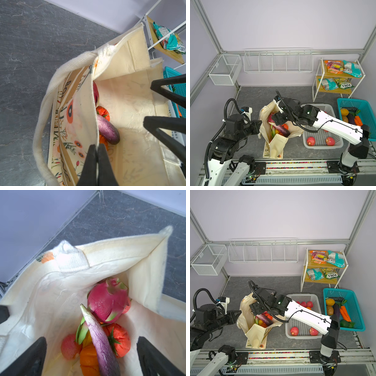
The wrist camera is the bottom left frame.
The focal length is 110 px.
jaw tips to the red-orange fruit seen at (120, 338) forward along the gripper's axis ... 10.1 centimeters
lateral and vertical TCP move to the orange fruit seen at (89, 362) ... 0.3 centimeters left, 17.0 centimeters down
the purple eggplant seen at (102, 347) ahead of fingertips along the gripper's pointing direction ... 7.6 centimeters
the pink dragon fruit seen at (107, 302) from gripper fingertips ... 13.7 centimeters
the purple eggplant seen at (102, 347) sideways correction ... 2.4 centimeters right
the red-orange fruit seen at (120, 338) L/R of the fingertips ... right
